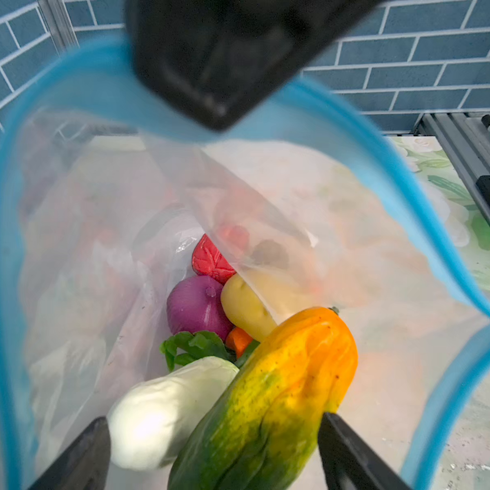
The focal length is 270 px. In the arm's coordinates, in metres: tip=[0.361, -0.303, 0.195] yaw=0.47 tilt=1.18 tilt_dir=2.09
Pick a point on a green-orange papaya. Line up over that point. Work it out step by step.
Green-orange papaya: at (277, 390)
Spot straight below the gripper: (211, 427)
Gap right in the picture ≈ 0.023 m
Gap up in the picture ≈ 0.007 m
Picture right, in the arm's axes = (cos(yaw), sin(yaw)) = (cos(0.47), sin(0.47)) = (0.892, 0.453)
Picture up, in the arm's axes = (-sin(yaw), cos(yaw)) = (-0.453, 0.892)
Move = gap right × picture right + gap up × picture up = 0.023 × (0.892, 0.453) + 0.007 × (-0.453, 0.892) = (0.017, 0.017) m
New position = tip + move = (0.361, -0.303) + (0.017, 0.017) = (0.378, -0.286) m
Length of the move = √(0.017² + 0.017²) = 0.024 m
Lined up already (within 0.02 m)? 0.024 ≥ 0.02, so no
